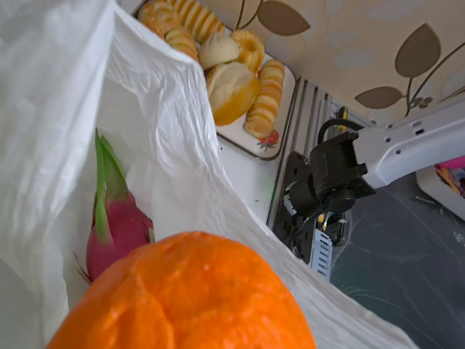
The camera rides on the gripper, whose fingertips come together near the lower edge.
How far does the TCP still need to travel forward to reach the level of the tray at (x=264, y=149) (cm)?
41.3 cm

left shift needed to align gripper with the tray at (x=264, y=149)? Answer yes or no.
no

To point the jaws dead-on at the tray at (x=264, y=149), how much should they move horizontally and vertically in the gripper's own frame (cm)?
right by 13.3 cm, down by 6.6 cm

